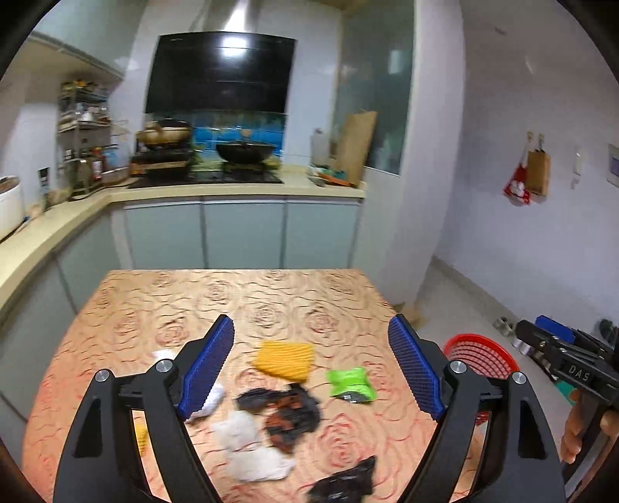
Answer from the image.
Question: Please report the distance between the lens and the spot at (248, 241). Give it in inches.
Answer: The depth is 40.8 inches.

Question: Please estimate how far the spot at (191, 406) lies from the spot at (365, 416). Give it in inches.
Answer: They're about 10.6 inches apart.

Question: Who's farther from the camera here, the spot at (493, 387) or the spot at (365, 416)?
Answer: The more distant is the spot at (365, 416).

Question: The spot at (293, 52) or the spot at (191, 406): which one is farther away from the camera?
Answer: Farther: the spot at (293, 52)

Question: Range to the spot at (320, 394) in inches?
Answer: Around 11.0 inches.

